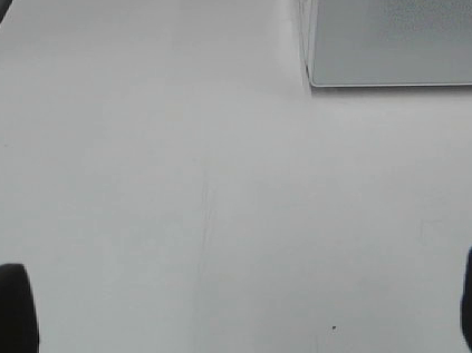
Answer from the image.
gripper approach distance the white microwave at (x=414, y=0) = 371 millimetres
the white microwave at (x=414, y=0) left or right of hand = right
